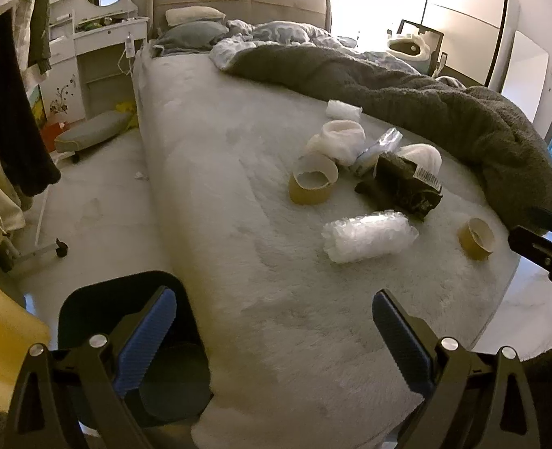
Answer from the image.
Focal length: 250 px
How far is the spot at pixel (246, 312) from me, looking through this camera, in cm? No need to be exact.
About 17 centimeters

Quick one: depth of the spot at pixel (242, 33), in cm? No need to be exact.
About 110 centimeters

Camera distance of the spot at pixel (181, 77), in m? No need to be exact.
About 0.56 meters

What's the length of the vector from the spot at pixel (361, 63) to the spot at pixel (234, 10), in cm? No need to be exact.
About 146 centimeters

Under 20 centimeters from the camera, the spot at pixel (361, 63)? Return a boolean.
False

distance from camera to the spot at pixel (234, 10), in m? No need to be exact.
About 1.26 meters

